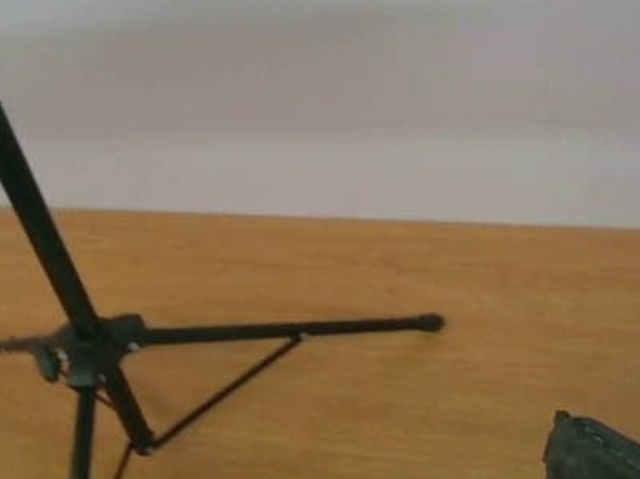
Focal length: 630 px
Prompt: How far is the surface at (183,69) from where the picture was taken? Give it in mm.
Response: Estimated at 676 millimetres.

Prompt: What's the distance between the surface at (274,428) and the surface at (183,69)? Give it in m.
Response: roughly 0.39 metres

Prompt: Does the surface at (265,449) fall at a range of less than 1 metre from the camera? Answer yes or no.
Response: Yes

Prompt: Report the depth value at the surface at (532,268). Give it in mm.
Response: Close to 674 millimetres.

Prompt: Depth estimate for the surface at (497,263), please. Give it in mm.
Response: Maybe 683 millimetres.

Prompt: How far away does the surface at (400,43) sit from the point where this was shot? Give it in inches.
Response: About 24 inches.

